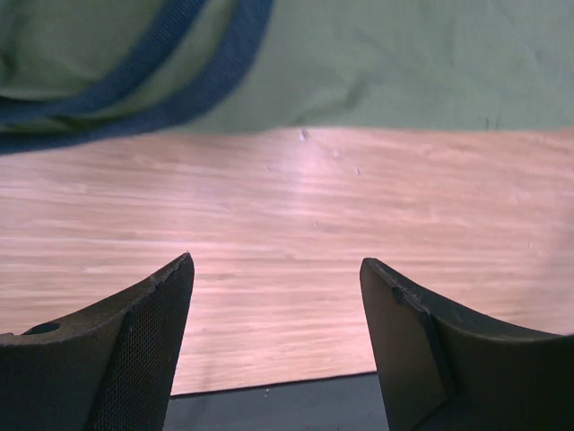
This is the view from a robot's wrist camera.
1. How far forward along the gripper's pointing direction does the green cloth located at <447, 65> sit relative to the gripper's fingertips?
12.0 centimeters
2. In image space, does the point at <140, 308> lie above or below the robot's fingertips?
below
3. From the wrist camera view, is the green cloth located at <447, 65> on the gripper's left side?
no
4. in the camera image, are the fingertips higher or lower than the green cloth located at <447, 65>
lower
